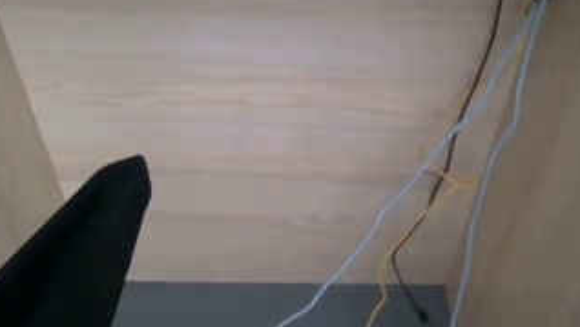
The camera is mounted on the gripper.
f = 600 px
[request] Could you check if the surface at x=411, y=168 is closer to the camera than 2100 mm? Return a boolean.
[reply] True
[request] Could you check if the surface at x=93, y=52 is closer to the camera than 400 mm? Return a boolean.
[reply] False
[request] Could you check if the surface at x=422, y=152 is closer to the camera than 600 mm? Return a boolean.
[reply] False
[request] Could you check if the surface at x=566, y=181 is closer to the camera than 1300 mm? Return a boolean.
[reply] True
[request] Could you check if the surface at x=476, y=242 is closer to the camera than 480 mm? Return a boolean.
[reply] False
[request] Could you check if the surface at x=548, y=249 is closer to the camera than 1000 mm? Return a boolean.
[reply] True
